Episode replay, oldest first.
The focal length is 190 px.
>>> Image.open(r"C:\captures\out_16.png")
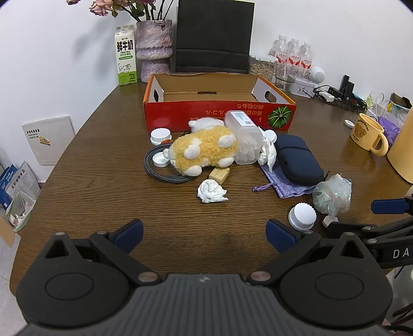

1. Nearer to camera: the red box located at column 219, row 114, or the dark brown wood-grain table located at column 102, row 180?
the dark brown wood-grain table
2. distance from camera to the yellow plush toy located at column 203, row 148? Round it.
11 inches
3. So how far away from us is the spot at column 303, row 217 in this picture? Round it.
9 inches
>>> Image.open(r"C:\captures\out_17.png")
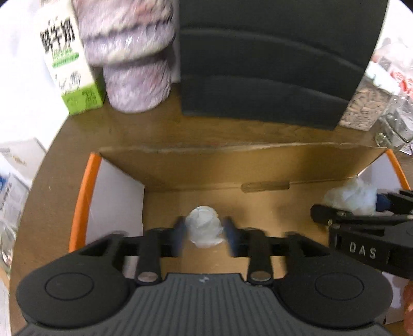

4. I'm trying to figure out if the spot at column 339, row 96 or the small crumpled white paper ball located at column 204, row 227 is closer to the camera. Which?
the small crumpled white paper ball located at column 204, row 227
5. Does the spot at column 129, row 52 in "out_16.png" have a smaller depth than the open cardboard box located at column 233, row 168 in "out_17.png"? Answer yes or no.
no
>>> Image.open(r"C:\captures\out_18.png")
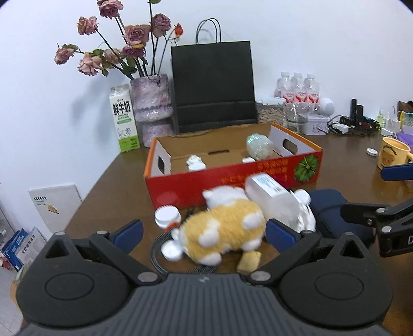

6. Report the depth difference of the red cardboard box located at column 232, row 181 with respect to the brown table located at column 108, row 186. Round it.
-5 inches
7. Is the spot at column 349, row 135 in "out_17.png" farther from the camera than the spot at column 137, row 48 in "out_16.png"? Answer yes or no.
no
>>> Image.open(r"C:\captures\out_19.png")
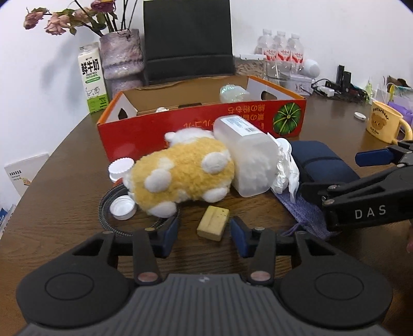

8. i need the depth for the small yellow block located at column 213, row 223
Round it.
7 inches
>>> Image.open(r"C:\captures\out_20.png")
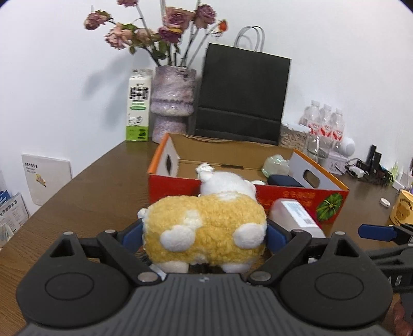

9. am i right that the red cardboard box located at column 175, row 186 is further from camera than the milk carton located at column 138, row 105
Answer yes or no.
no
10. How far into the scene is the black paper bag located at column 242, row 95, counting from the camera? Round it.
21 inches
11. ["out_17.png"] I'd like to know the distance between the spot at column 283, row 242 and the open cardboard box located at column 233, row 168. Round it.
4 inches
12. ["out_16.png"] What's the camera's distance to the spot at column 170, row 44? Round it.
22 inches
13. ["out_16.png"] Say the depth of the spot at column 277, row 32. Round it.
23 inches
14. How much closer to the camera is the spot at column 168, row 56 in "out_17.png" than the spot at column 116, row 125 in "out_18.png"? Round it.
14 inches
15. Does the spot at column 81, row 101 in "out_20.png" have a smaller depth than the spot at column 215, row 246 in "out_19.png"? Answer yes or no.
no
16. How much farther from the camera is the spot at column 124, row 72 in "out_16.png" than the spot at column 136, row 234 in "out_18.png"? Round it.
19 inches
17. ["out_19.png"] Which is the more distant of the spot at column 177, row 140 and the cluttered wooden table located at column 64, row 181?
the cluttered wooden table located at column 64, row 181
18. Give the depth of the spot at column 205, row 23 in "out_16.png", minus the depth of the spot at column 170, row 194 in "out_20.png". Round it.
10 inches
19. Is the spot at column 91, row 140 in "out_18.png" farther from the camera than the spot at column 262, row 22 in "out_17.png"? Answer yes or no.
yes
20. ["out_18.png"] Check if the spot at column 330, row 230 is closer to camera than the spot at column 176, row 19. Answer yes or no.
yes
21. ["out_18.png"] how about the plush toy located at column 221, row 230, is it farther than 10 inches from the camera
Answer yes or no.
no
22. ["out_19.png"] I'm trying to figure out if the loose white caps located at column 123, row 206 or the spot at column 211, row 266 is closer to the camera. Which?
the spot at column 211, row 266
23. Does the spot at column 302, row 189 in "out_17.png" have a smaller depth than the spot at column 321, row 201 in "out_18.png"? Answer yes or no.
yes
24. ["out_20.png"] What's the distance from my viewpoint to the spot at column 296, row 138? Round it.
22 inches
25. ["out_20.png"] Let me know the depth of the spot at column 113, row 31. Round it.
13 inches
